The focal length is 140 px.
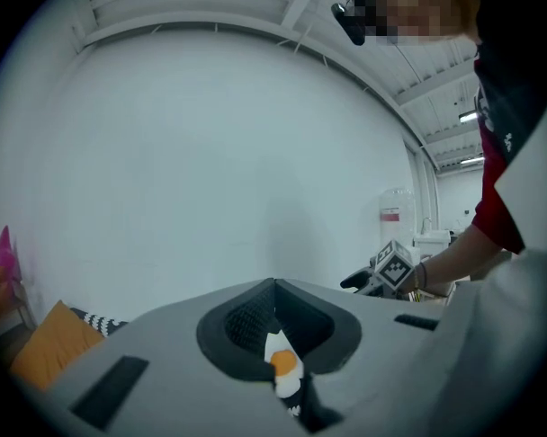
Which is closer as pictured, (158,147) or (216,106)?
(158,147)

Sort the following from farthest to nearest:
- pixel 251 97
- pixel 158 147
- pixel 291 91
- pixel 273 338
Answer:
pixel 291 91 > pixel 251 97 > pixel 273 338 > pixel 158 147

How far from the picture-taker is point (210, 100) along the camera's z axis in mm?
504

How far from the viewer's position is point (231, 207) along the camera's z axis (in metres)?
0.55

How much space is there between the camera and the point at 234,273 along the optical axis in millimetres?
541

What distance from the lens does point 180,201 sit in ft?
1.54

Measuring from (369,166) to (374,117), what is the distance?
81.3 centimetres

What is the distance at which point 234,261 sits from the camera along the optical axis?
54.3 centimetres

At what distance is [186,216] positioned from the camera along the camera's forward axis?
0.48 metres

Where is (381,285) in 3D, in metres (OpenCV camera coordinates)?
(0.241, 0.151, 0.239)

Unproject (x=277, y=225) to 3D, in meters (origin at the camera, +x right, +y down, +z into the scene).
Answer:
(0.019, 0.031, 0.620)

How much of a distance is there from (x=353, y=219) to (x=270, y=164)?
635 millimetres

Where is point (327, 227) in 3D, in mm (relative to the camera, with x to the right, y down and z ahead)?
(300, 54, 732)

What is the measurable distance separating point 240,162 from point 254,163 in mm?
62

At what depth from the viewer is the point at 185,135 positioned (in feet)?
1.55

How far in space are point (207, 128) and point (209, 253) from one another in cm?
55.3

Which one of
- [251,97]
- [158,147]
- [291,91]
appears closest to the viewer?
[158,147]

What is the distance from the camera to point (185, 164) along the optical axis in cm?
47.6

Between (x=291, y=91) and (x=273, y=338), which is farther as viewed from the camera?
(x=291, y=91)

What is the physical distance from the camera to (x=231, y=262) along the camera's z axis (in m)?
0.54

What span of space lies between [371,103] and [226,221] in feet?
6.69

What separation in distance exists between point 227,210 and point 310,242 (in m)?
0.44

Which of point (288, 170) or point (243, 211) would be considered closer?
point (243, 211)
